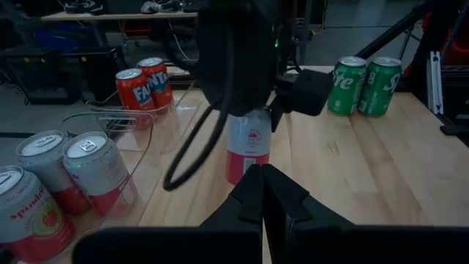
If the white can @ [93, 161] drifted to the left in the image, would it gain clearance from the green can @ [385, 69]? yes
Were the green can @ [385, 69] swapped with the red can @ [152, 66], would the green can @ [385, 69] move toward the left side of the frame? yes
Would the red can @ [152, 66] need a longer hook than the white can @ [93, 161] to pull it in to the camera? yes
